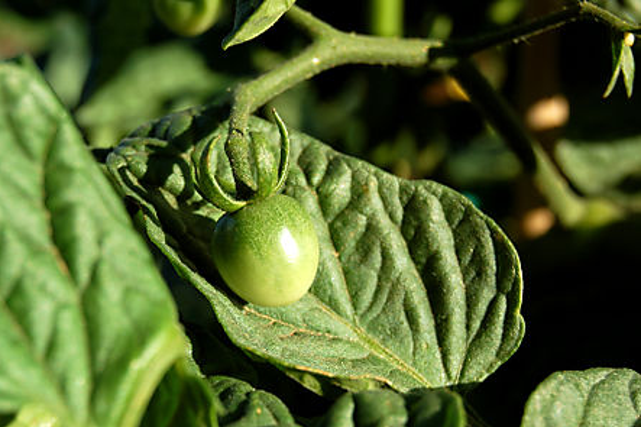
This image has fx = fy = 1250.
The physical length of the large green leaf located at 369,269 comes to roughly 0.079 metres.
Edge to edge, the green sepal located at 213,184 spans 0.003 metres.
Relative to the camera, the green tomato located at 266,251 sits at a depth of 0.208 metres.
